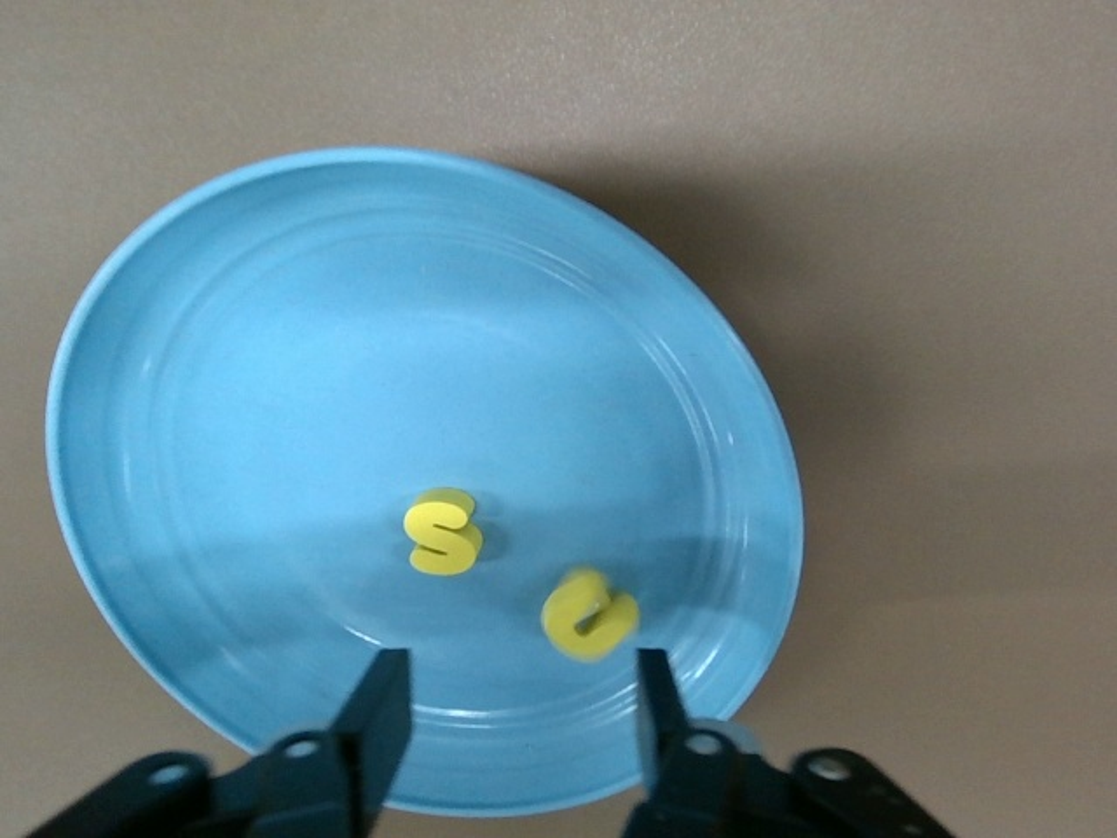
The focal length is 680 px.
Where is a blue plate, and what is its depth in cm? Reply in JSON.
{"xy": [342, 332], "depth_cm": 17.2}
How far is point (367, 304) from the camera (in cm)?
16.8
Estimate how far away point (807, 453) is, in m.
0.181
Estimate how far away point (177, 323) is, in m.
0.169
